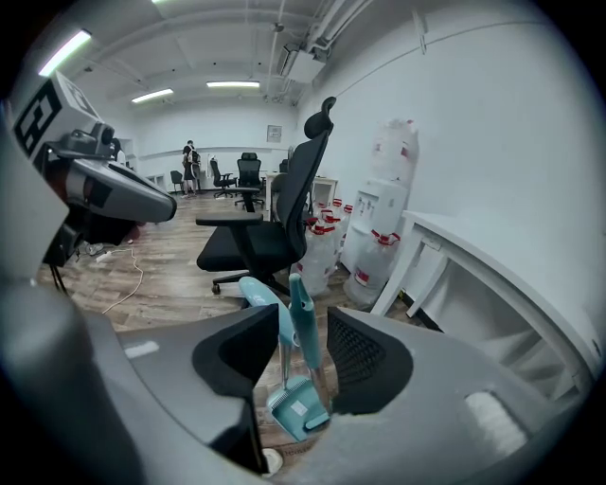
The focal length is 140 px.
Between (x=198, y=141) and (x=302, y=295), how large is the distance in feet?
17.637

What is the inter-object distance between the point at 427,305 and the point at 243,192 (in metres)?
1.532

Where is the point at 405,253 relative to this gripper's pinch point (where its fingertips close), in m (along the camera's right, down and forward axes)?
(0.380, -0.001, 0.355)

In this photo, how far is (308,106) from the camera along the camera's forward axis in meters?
2.742

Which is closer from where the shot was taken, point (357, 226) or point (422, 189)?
point (422, 189)

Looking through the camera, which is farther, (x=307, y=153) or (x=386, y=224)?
(x=386, y=224)

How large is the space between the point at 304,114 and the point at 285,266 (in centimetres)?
410.8

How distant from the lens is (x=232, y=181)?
3.454m

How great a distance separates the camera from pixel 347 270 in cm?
134.2

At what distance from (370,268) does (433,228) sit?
61.2cm

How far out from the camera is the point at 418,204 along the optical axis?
873mm

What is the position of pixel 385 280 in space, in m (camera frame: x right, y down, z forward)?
(0.573, 0.293, 0.906)

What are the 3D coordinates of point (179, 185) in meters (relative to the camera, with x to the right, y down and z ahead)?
(-4.057, -1.756, 3.620)

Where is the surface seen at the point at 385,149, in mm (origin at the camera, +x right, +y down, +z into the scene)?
(579, -639, 837)

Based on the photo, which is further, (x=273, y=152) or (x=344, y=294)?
(x=273, y=152)

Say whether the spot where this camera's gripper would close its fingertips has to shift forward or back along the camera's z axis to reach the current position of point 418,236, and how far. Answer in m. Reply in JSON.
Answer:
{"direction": "forward", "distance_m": 0.300}

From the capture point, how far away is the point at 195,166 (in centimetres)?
337.6

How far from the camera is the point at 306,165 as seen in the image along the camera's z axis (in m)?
0.587

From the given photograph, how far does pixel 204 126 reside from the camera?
3073 mm

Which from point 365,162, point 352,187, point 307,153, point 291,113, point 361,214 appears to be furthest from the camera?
point 291,113

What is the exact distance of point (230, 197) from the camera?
355.4 cm

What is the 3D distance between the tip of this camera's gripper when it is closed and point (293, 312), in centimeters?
1.1

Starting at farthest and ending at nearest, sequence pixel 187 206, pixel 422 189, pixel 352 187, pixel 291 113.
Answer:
pixel 291 113 > pixel 187 206 > pixel 352 187 > pixel 422 189

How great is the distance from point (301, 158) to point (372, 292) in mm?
975

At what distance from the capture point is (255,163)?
2.833 m

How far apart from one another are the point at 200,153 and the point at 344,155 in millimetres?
4383

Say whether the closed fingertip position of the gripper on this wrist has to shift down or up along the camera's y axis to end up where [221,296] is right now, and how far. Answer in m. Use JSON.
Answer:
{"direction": "down", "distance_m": 0.361}
